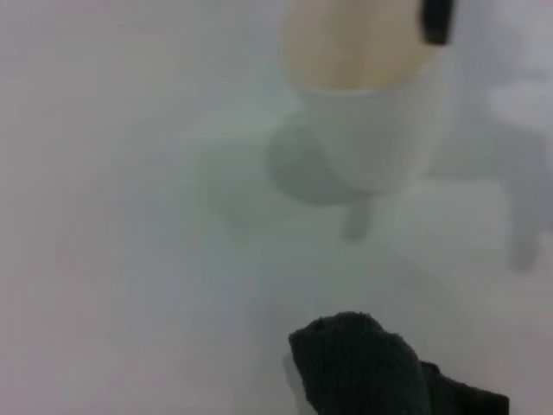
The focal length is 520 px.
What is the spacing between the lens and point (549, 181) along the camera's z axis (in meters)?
0.242

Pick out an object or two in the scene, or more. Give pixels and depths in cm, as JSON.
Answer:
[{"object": "white cup", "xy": [366, 112], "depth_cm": 19.4}]

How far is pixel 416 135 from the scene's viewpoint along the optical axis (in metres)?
0.221

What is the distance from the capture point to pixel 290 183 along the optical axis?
0.274 metres

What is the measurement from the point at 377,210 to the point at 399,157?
0.110 ft

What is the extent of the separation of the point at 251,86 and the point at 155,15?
0.111 metres

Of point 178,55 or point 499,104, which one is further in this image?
point 178,55

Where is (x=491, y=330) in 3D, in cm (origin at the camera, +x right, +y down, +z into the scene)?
(8.9, 4.9, 21.4)

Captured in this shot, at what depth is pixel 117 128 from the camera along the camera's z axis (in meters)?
0.324

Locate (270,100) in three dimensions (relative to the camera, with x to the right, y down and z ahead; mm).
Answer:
(0, -64, 308)

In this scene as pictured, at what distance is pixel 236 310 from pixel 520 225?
132 millimetres

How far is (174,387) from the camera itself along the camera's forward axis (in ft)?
0.758

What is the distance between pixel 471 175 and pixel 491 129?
30 mm

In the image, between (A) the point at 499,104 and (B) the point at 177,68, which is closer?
(A) the point at 499,104

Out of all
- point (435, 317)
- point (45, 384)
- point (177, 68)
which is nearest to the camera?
point (435, 317)

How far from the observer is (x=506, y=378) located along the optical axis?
0.203m

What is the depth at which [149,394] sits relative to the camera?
0.232m

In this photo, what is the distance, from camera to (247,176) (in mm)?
283
